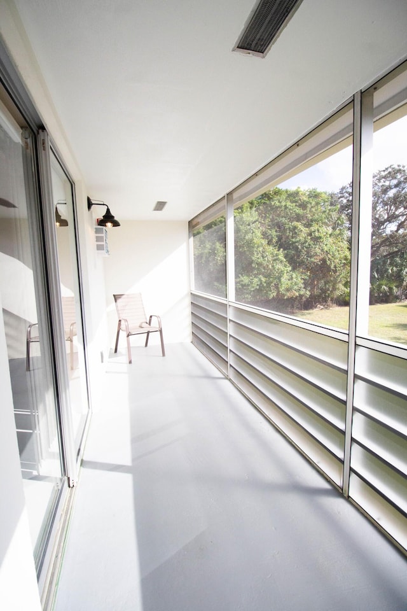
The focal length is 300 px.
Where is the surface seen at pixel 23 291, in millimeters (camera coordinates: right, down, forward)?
(-802, -64, 1341)

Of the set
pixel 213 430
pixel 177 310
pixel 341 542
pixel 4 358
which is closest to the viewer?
pixel 4 358

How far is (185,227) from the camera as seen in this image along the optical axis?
221 inches

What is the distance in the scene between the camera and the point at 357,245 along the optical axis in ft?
5.50

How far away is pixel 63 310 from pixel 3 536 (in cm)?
146

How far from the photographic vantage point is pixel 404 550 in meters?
1.47

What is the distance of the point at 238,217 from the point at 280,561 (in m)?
3.45

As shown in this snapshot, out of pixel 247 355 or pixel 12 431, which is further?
pixel 247 355

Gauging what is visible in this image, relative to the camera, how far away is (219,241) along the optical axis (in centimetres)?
427

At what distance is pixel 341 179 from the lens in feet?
6.74

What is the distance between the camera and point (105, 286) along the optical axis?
532 centimetres

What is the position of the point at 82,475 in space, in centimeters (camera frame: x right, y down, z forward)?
(-84, 118, 209)

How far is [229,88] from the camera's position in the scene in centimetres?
152

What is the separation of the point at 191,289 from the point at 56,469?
4.23 m

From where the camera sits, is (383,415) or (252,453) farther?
(252,453)

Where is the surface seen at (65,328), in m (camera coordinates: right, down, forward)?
(-1.00, 0.16, 2.17)

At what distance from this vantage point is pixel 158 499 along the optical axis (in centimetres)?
185

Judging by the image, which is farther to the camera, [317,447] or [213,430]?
[213,430]

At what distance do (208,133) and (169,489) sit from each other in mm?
2369

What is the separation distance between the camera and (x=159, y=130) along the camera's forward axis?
196 centimetres

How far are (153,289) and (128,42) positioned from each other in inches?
176

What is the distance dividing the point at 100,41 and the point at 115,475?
241 centimetres

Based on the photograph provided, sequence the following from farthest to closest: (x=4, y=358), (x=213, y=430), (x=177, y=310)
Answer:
(x=177, y=310), (x=213, y=430), (x=4, y=358)
